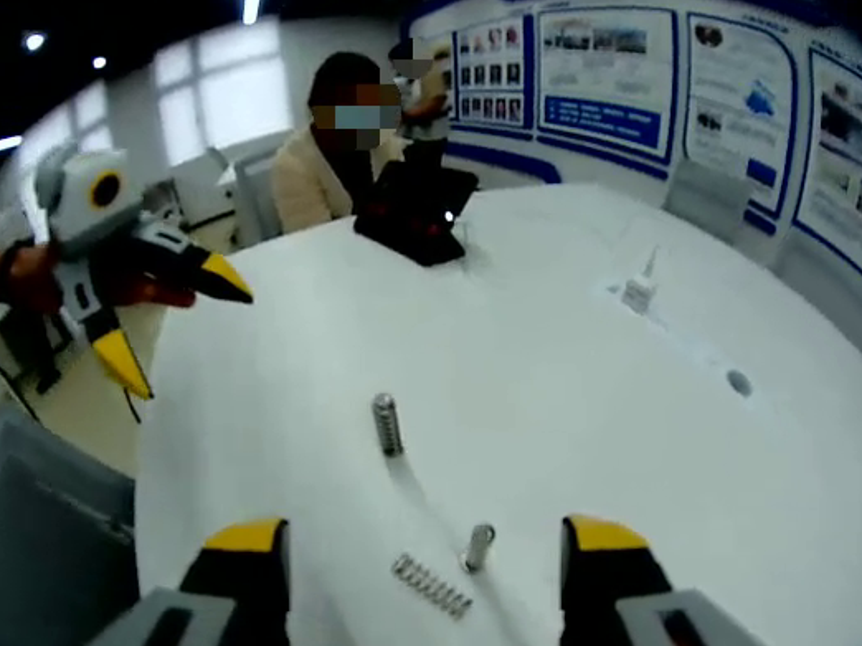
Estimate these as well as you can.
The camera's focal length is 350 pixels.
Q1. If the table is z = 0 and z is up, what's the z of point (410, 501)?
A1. About 0 millimetres.

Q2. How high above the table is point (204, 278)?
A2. About 130 millimetres.

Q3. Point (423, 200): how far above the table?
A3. About 73 millimetres.

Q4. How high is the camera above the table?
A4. About 218 millimetres.

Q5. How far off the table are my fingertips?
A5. About 88 millimetres.

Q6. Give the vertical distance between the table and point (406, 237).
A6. About 22 millimetres.

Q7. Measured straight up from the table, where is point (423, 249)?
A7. About 18 millimetres.

